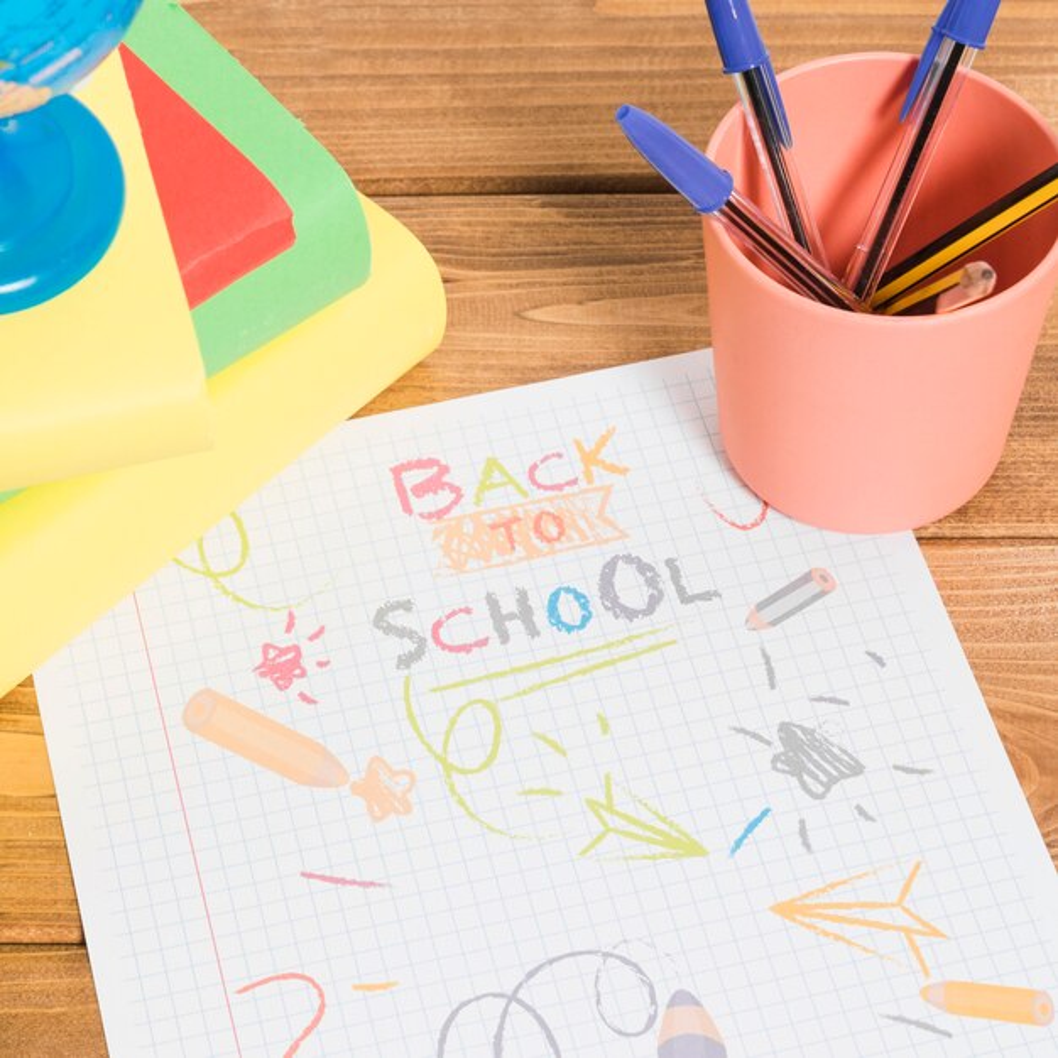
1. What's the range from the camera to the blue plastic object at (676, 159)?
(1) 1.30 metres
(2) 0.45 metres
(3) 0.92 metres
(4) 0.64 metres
4
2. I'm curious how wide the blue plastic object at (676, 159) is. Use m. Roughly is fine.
0.01 metres
